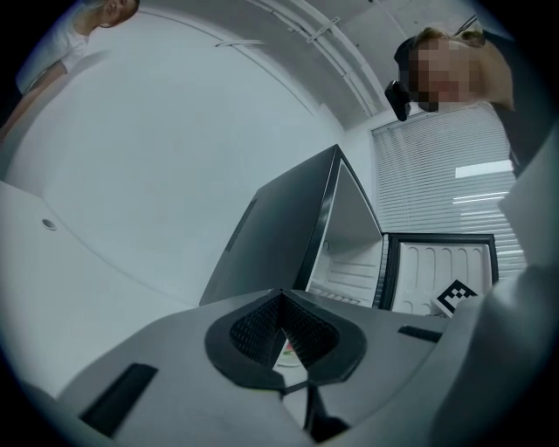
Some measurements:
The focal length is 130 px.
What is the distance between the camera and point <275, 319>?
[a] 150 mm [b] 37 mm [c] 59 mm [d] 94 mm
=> d
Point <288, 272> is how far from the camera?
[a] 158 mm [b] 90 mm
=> a
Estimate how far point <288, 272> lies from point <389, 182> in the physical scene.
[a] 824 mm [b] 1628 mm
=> a
